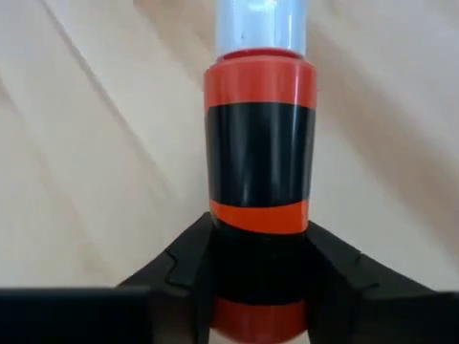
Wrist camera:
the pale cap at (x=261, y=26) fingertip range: 2.5 in
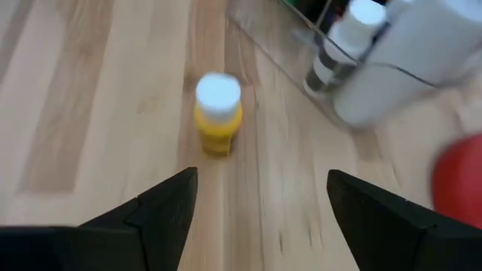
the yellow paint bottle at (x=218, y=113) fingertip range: 2.1 in
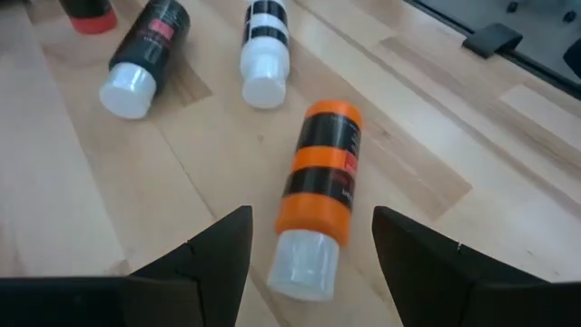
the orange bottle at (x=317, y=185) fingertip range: 0.8 in
